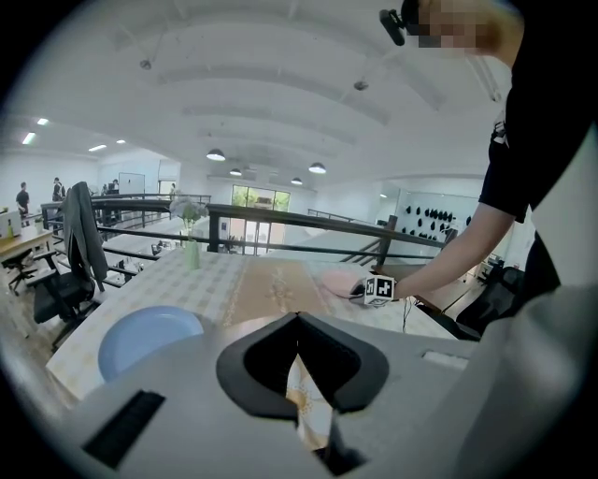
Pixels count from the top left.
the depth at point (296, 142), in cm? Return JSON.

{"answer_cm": 385.9}

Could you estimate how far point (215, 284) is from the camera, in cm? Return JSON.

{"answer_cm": 48.1}

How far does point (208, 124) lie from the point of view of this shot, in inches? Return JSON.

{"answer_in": 117.6}

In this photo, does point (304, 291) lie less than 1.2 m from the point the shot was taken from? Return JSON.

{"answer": true}

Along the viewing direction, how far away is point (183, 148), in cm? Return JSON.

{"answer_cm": 333.6}

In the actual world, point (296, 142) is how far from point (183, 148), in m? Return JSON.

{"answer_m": 3.710}

